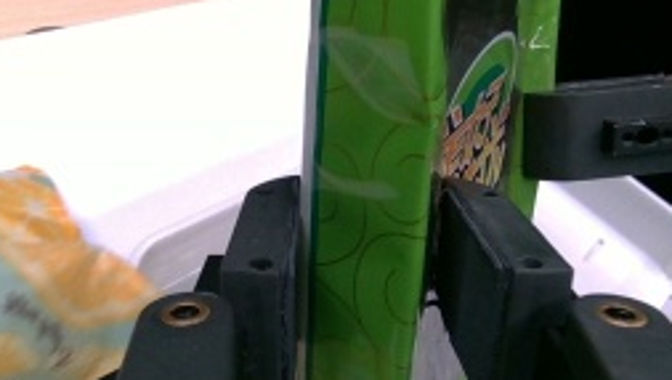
The depth at pixel (227, 70) is 397 mm.
Pixel (426, 280) is at a depth of 93 mm.
The camera sees pixel (62, 280) at a depth of 161 mm.
